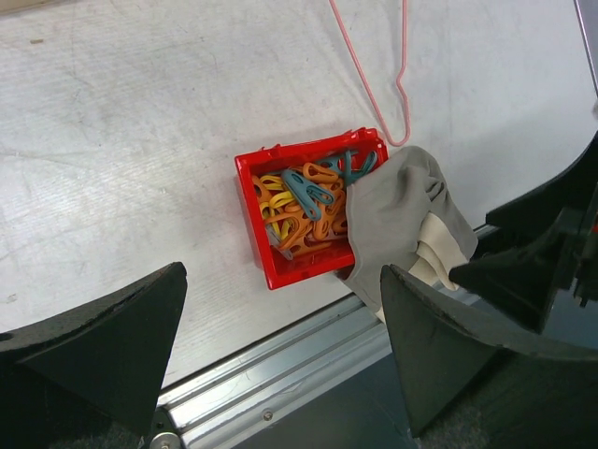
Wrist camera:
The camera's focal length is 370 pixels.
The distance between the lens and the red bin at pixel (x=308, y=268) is 33 cm.
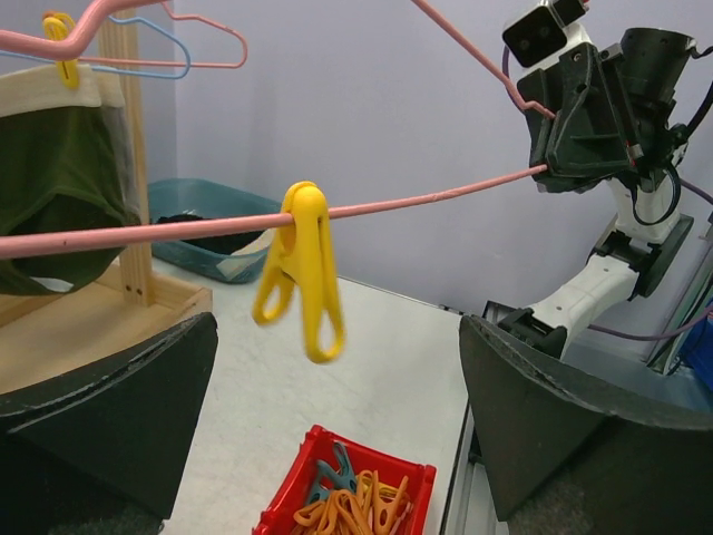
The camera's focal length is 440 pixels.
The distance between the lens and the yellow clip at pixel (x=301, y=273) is 14 cm.
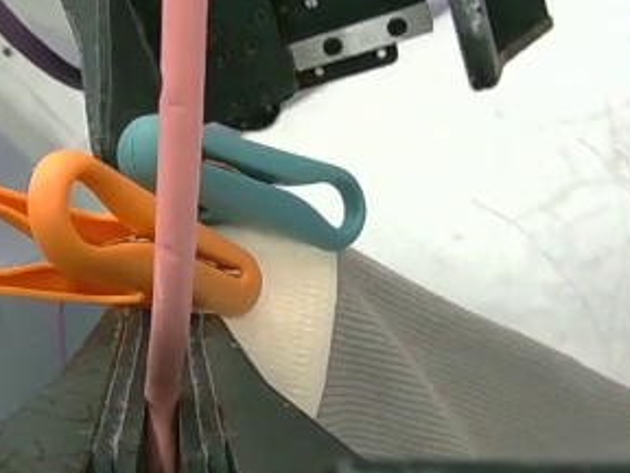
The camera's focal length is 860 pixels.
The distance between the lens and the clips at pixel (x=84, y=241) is 13 cm.
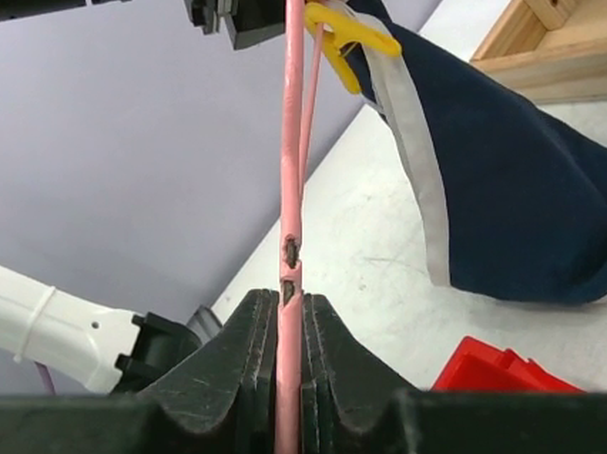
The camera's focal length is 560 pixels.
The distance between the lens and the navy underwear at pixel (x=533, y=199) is 34 cm.
